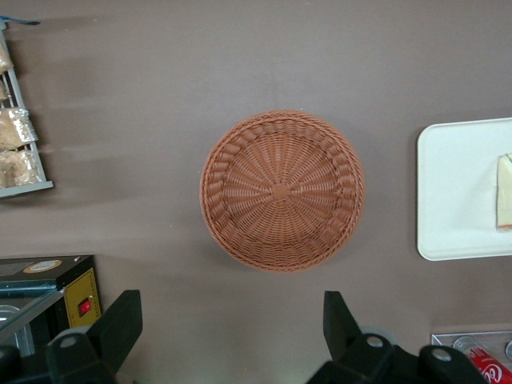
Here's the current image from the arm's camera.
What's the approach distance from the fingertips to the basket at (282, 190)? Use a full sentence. In the gripper's forward direction, the gap from the tips to the basket at (282, 190) measures 17.1in.
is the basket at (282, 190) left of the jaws No.
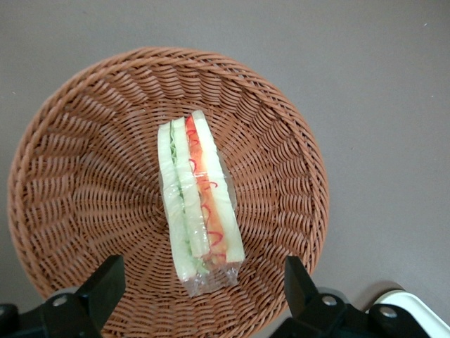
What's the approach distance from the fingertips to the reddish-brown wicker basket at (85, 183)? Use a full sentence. In the gripper's forward direction, the gap from the tips to the reddish-brown wicker basket at (85, 183) measures 5.0in.
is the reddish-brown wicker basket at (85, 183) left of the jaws Yes.
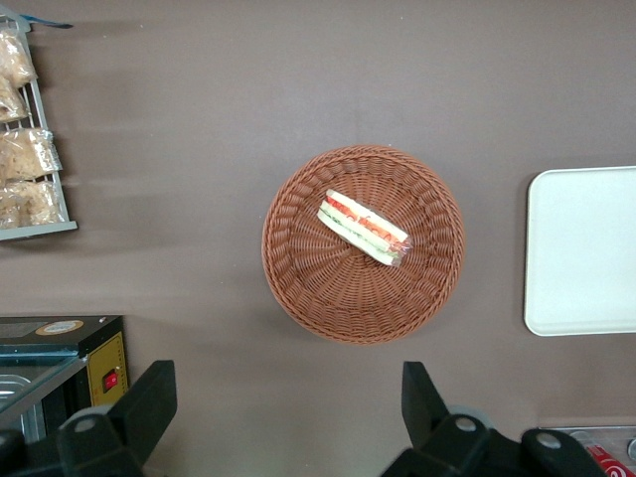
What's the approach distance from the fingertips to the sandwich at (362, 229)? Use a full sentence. In the gripper's forward direction, the gap from the tips to the sandwich at (362, 229) measures 14.0in.
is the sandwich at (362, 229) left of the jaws No.
